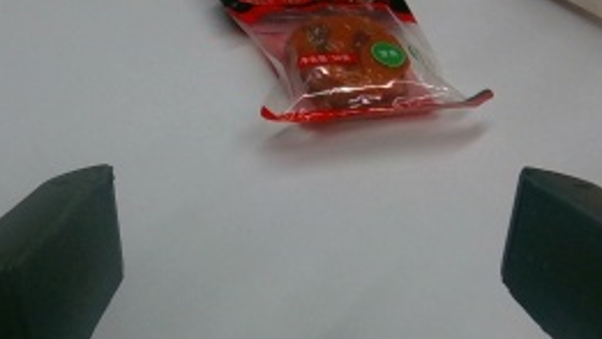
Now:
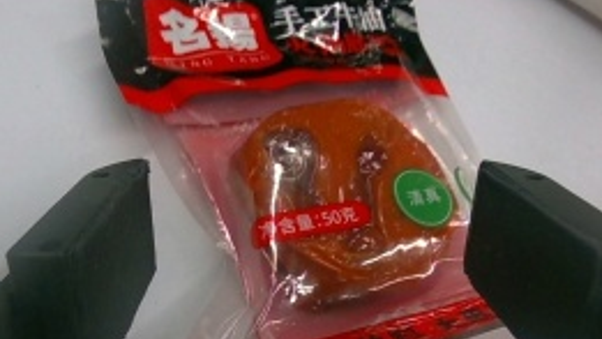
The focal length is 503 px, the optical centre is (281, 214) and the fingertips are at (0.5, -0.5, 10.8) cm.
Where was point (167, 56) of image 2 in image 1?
out of view
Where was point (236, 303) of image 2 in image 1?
[287, 97]
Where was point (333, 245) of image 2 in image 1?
[337, 69]
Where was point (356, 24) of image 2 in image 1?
out of view
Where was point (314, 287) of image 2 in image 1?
[326, 83]
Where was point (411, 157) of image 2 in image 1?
[383, 38]
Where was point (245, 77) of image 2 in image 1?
[292, 7]
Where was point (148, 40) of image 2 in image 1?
out of view
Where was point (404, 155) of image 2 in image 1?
[380, 37]
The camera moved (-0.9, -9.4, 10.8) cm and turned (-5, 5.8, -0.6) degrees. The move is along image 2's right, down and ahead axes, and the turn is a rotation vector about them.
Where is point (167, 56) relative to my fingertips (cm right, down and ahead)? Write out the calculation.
In image 1: out of view, so can't triangulate
Depth by eye ≈ 15.2 cm
Right of the camera = (x − centre x) × depth ÷ focal length = (167 − 281) × 15.2 ÷ 503 = -3.4 cm
Down from the camera = (y − centre y) × depth ÷ focal length = (56 − 214) × 15.2 ÷ 503 = -4.8 cm
Offset = (right, down, depth) − fingertips = (-3.4, -4.8, 15.2) − (0.5, -0.5, 10.8) = (-3.9, -4.3, 4.4) cm
Is that point where the fingertips would close? no
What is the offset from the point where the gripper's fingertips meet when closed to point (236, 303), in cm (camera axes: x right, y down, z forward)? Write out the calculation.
In image 1: (287, 97)
Lens distortion: small
With the camera's turn undone = (287, 97) rotated by (5, -5.8, 0.6) degrees = (237, 49)
Shift in y = 49 − 303 = -254 px
Pixels from centre = 49 − 214 = -165 px
Depth = (focal length × move down − pixels from centre × move ahead) ÷ shift = (503 × (-9.4) − (-165) × 10.8) ÷ (-254) = (-4728.2 − (-1782)) ÷ (-254) = -2946.2 ÷ (-254) = 11.6 cm
Right of the camera = (x − centre x) × depth ÷ focal length = (236 − 281) × 11.6 ÷ 503 = -1.0 cm
Down from the camera = (y − centre y) × depth ÷ focal length = (303 − 214) × 11.6 ÷ 503 = 2.1 cm
Offset = (right, down, depth) − fingertips = (-1.0, 2.1, 11.6) − (0.5, -0.5, 10.8) = (-1.5, 2.6, 0.8) cm
Is that point where the fingertips would close? no
